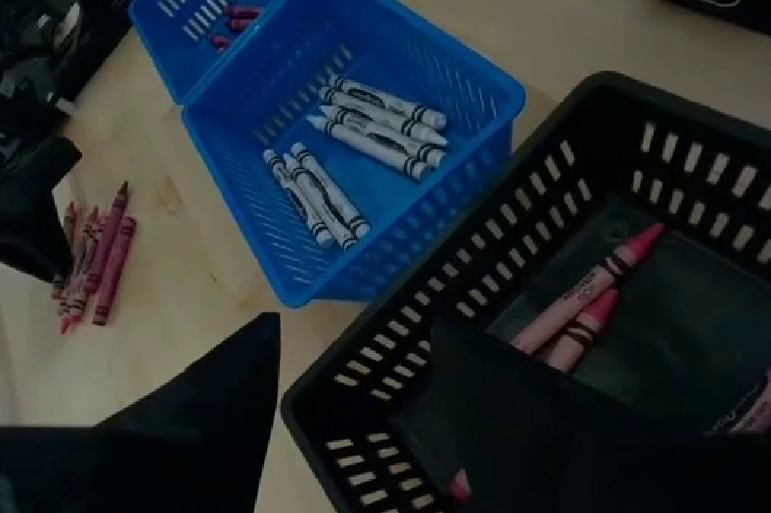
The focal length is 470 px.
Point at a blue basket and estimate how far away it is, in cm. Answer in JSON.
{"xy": [461, 91], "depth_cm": 19.2}
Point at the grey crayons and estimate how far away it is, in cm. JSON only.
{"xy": [369, 145], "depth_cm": 24.2}
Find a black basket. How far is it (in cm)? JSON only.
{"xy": [665, 149], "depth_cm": 14.2}
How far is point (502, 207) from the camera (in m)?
0.165
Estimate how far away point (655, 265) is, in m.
0.162
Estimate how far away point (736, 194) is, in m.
0.131
